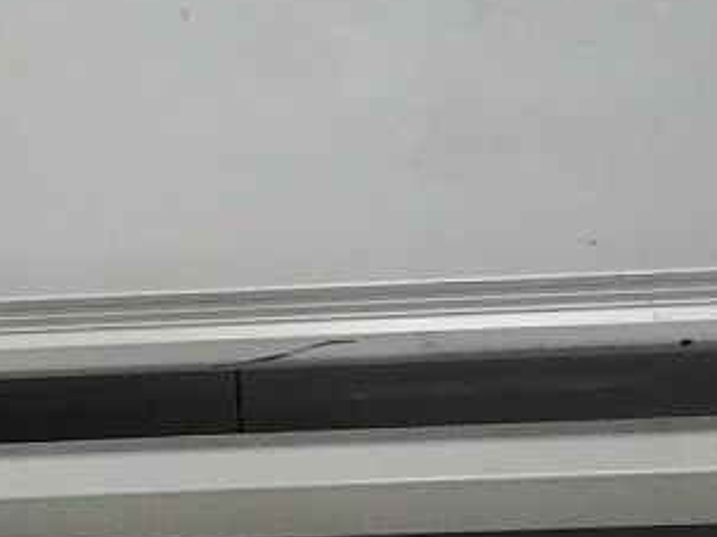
- Looking at this photo, is point 334,396 or point 162,93 farther from where the picture was taken?
- Point 334,396
- From point 595,306, how far is point 356,509?
- 7.6 centimetres
- Is point 107,39 or is point 595,306 the farther one from the camera?
- Point 595,306
